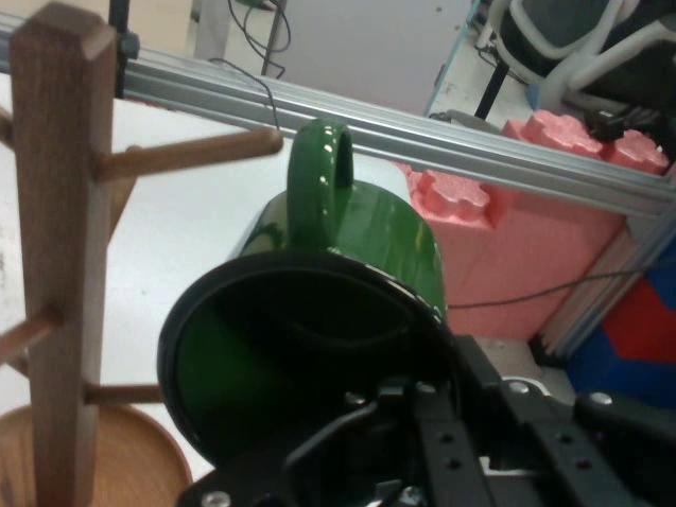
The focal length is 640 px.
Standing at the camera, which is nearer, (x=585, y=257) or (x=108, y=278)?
(x=108, y=278)

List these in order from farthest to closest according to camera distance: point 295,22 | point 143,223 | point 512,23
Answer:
1. point 512,23
2. point 295,22
3. point 143,223

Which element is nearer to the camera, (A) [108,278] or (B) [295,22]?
(A) [108,278]

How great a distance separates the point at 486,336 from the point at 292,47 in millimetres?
769

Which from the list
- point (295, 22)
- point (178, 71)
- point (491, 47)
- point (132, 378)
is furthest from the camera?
point (491, 47)

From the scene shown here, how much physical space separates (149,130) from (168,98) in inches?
8.24

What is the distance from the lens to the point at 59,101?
0.586 ft

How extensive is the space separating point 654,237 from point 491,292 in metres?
0.32

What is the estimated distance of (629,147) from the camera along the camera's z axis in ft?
3.92

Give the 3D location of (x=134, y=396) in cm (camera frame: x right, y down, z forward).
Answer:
(-8.9, 6.3, 28.3)

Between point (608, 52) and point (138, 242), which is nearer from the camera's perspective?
point (138, 242)

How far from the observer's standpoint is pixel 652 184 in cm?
112.3

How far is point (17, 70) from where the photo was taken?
0.571 ft

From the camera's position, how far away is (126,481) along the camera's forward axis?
1.297 ft

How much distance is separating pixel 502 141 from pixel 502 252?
0.29 metres

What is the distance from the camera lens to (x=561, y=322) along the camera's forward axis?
1.41 meters

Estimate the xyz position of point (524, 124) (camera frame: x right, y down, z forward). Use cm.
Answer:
(35.2, -24.4, 121.7)

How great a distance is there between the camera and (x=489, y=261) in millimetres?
1283

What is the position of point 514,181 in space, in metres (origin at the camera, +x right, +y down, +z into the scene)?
(0.290, -0.118, 1.059)

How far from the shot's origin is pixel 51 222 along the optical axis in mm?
207

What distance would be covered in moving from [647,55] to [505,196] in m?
0.46

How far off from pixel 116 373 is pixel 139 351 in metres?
0.03

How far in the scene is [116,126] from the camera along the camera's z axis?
696mm
